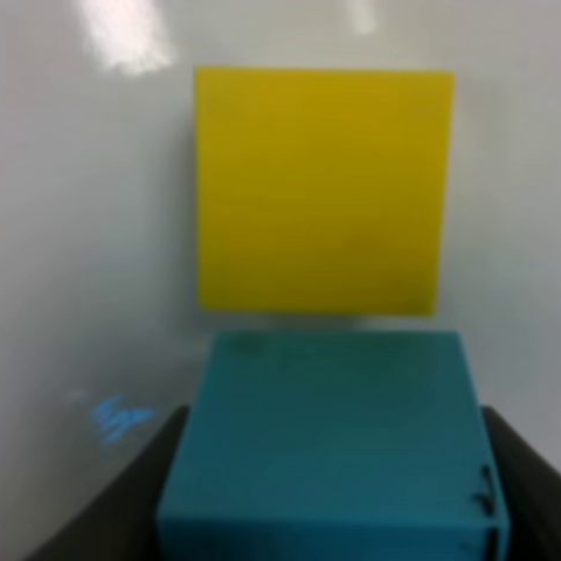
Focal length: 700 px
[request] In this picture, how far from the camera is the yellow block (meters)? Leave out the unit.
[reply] 0.112
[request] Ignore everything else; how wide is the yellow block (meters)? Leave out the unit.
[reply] 0.040
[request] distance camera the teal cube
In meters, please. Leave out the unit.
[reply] 0.095
